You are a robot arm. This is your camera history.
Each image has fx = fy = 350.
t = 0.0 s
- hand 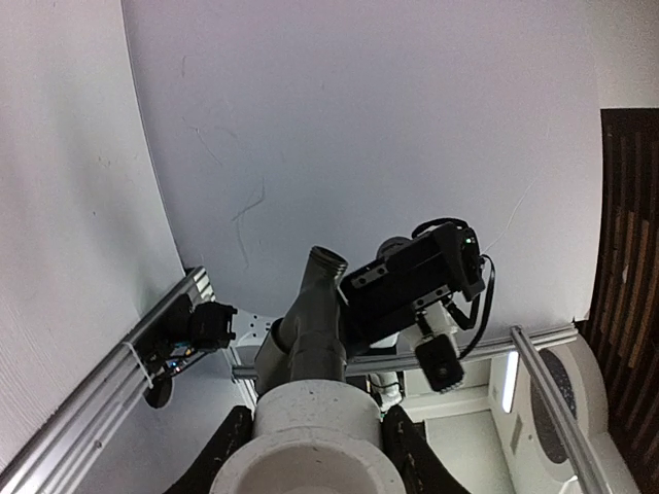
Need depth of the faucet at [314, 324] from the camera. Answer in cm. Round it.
13 centimetres
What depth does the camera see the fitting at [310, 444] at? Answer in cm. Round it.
7 centimetres
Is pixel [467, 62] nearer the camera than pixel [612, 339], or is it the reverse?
pixel [467, 62]
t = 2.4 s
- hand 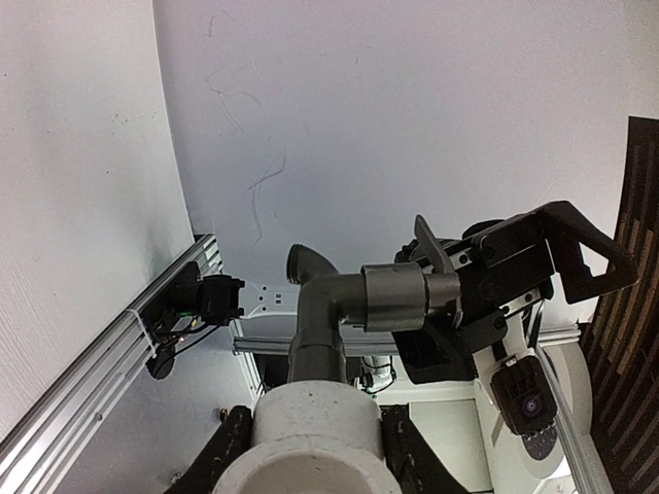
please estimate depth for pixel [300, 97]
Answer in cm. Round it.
62 centimetres
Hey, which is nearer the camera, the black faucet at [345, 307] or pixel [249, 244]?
the black faucet at [345, 307]
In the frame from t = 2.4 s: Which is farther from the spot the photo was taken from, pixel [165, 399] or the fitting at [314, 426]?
pixel [165, 399]
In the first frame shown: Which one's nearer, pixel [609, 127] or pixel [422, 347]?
pixel [422, 347]
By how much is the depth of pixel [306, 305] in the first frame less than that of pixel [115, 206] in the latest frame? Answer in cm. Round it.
35 centimetres
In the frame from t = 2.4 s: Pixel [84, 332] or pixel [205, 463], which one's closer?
pixel [205, 463]
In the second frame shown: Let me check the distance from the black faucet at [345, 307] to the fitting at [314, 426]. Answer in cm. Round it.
7 centimetres
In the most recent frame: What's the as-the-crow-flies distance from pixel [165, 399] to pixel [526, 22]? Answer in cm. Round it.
97 centimetres
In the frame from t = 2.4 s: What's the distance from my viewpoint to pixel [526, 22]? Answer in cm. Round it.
48 centimetres
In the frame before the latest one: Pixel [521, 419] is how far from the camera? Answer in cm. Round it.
353 centimetres
